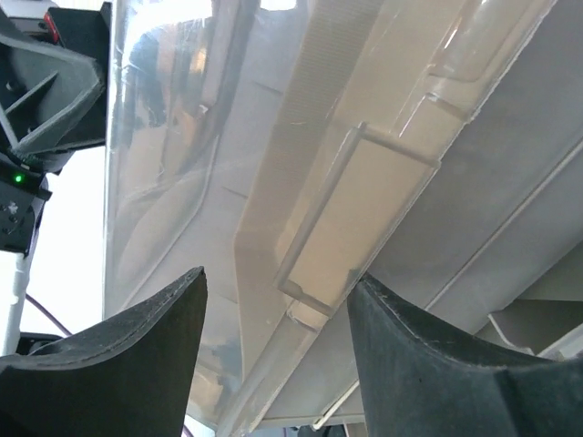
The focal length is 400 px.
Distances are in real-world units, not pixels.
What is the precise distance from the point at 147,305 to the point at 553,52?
14.0cm

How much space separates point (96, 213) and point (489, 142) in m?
0.70

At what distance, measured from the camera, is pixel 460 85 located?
0.337ft

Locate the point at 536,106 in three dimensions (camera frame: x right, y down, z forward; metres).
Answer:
(0.082, -0.038, 0.133)

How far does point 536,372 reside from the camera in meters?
0.04

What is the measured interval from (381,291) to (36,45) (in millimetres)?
224

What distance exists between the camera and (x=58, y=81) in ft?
0.70

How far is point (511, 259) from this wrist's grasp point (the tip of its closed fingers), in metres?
0.11

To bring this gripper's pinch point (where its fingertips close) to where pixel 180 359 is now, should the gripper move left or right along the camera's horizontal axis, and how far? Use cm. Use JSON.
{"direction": "left", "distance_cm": 1.8}

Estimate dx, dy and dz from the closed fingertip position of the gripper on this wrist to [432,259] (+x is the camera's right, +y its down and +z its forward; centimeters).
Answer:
(7.4, -0.1, 2.5)

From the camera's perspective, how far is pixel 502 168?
0.486 ft

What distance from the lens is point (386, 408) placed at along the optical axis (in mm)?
93

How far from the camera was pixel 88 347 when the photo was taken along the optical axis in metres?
0.07

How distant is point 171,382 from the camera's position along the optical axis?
9.8 cm

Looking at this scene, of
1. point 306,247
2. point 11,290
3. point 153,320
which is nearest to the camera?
point 153,320

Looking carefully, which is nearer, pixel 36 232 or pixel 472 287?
pixel 472 287

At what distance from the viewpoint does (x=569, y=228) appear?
6.65 inches

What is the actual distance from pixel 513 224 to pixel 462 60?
9.1 cm

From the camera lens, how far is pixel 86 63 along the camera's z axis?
19.7cm

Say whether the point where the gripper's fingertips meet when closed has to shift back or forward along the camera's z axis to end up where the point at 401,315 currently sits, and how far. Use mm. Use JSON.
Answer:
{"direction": "back", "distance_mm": 55}

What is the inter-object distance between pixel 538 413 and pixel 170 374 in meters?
0.08

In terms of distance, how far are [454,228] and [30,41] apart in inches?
9.52

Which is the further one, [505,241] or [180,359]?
[505,241]

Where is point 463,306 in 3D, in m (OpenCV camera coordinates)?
(0.084, 0.043, 0.196)

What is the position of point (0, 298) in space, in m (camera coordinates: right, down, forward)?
(-0.287, 0.078, 0.376)

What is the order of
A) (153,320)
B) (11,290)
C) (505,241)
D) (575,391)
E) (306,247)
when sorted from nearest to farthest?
(575,391) < (153,320) < (306,247) < (505,241) < (11,290)

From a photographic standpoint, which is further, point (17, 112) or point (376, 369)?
point (17, 112)
